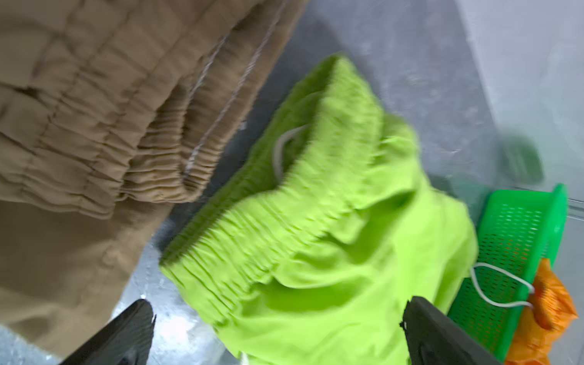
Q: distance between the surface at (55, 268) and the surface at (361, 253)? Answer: 0.168 meters.
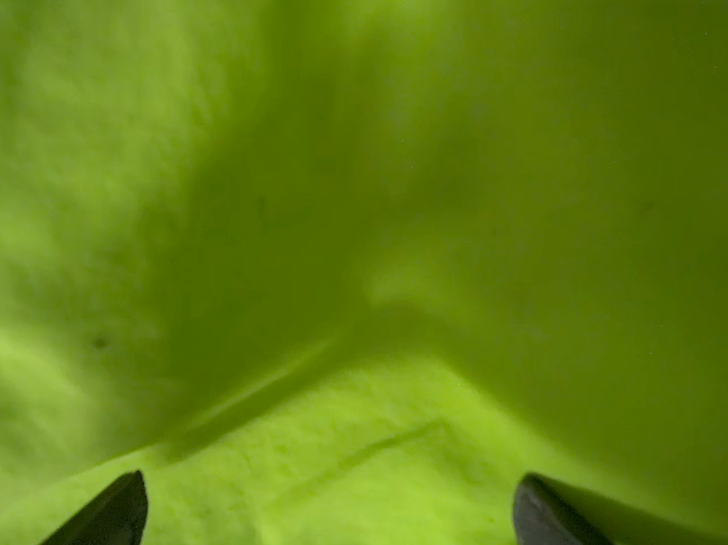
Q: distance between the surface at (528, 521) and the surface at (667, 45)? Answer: 0.096 meters.
